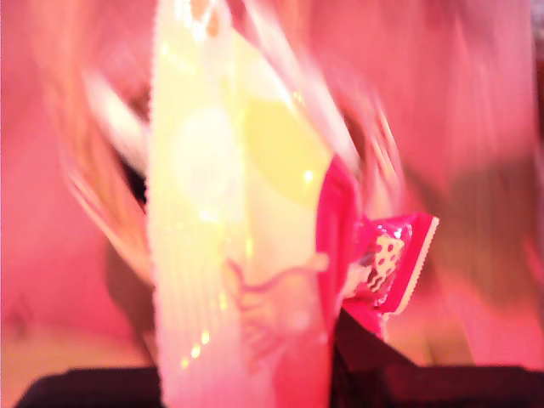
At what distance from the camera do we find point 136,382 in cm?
5.6

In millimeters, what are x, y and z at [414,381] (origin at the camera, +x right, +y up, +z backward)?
(19, -24, -55)

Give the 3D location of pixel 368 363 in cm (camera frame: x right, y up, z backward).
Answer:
(1.9, -3.2, -8.0)

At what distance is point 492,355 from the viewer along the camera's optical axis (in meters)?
0.305

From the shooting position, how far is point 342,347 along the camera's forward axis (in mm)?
86

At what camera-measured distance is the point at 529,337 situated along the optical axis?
0.312m

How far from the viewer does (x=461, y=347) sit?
0.310 metres

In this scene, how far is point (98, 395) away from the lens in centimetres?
5.4

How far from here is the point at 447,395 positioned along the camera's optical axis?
52 mm

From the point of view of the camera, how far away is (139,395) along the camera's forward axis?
0.176 ft

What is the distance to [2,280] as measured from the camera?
34.4 cm

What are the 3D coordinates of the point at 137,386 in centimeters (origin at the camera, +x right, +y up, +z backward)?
(-2.0, -2.5, -5.5)
